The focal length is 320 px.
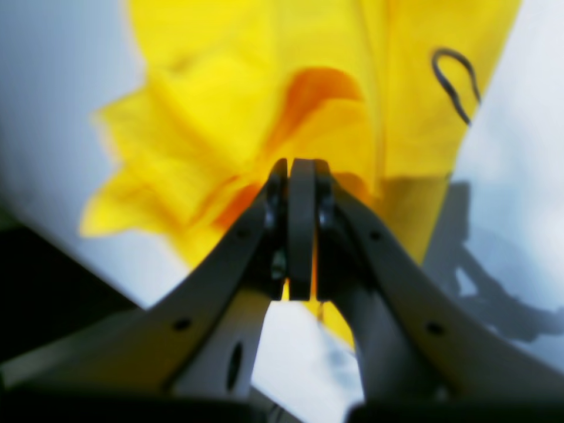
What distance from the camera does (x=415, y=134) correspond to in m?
0.170

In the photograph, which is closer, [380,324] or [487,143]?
[380,324]

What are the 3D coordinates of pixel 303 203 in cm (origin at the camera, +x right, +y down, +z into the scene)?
(0.6, -0.2, 9.1)

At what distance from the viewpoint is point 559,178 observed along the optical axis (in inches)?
5.72

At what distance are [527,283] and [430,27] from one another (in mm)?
141

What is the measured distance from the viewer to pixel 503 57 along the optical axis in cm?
14.8

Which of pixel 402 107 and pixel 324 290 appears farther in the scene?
pixel 402 107

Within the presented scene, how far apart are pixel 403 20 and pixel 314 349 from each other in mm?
220

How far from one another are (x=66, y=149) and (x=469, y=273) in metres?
0.398

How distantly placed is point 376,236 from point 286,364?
210 mm

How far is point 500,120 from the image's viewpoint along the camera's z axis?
6.06 inches

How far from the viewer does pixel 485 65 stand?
0.151m

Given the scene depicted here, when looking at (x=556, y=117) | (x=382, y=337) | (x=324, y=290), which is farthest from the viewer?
(x=556, y=117)

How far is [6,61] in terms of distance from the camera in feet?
1.303

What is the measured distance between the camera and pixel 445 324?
57 mm

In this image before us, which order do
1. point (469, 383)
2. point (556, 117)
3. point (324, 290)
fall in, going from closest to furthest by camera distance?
1. point (469, 383)
2. point (324, 290)
3. point (556, 117)

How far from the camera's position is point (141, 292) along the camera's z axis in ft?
1.120

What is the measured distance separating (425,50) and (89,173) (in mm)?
334

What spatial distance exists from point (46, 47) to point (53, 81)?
0.035 meters

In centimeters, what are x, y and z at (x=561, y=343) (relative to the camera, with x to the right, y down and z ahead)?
(14.5, 6.9, 15.5)

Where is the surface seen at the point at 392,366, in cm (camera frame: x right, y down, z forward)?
(2.2, 3.1, 6.2)

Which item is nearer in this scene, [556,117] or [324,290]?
[324,290]

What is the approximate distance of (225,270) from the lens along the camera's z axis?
0.074m
